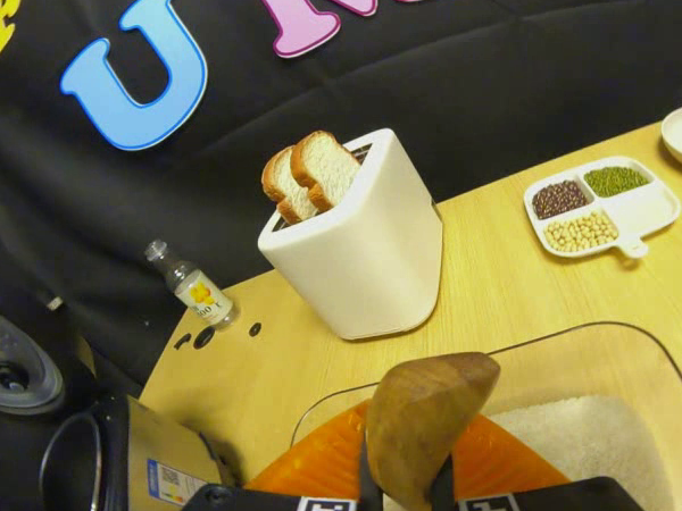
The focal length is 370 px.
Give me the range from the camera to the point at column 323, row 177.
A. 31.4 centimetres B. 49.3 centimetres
A.
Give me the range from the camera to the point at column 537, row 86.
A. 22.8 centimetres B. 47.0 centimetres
B.
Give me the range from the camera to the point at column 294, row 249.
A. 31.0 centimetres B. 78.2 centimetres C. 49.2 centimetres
A.
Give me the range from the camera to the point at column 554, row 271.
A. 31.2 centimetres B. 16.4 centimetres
A.
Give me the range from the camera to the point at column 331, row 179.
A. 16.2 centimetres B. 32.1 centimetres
B.
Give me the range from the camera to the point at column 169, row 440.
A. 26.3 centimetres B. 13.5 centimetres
A.
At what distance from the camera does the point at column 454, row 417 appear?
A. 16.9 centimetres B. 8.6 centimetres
B.
